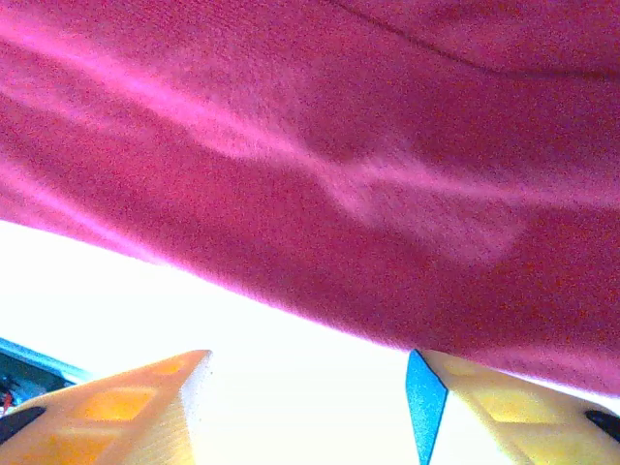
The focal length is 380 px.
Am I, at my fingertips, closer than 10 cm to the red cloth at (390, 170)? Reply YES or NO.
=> YES
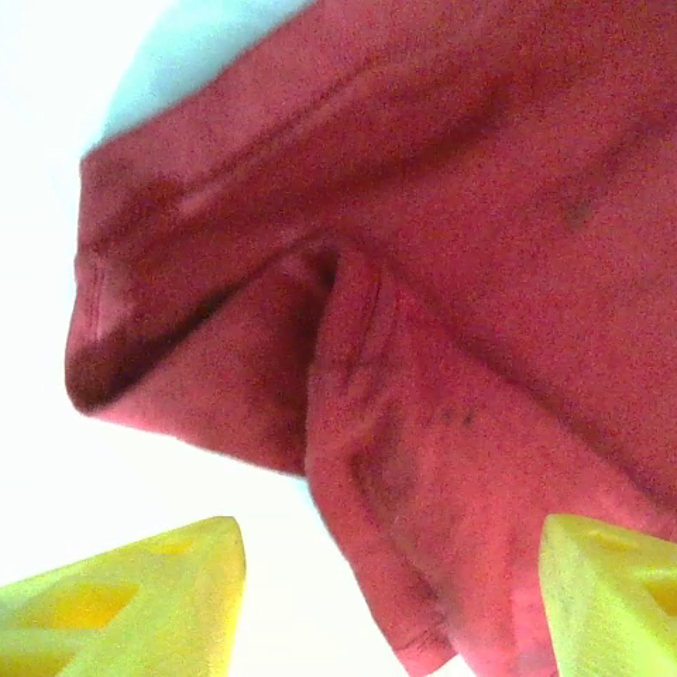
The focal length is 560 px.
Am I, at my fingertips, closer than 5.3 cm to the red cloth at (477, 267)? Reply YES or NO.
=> NO
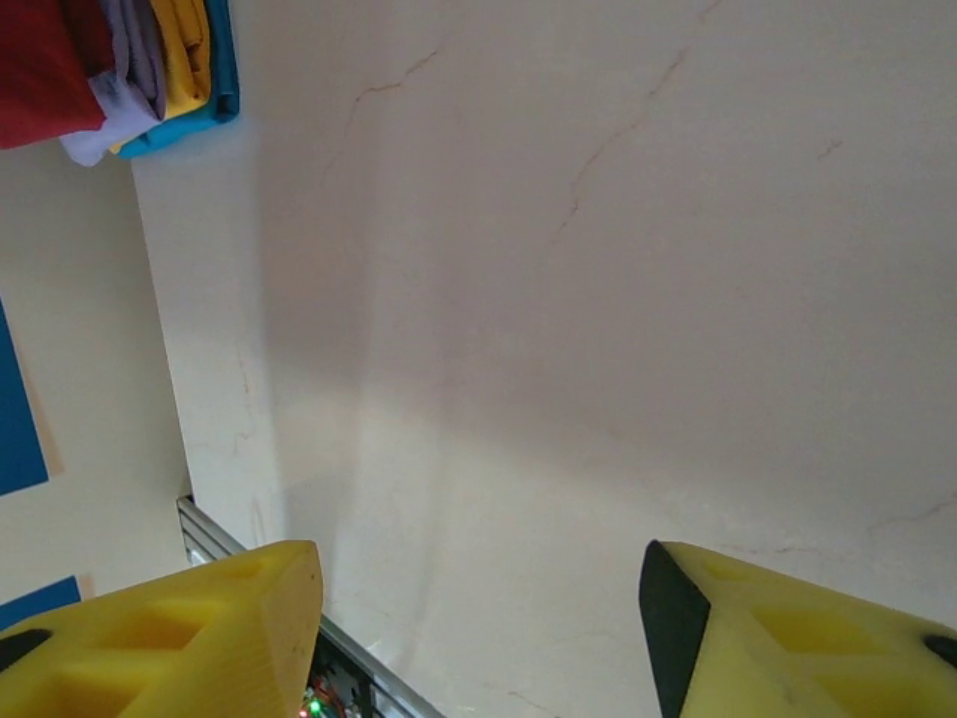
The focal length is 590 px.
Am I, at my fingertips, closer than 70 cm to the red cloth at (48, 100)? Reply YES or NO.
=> YES
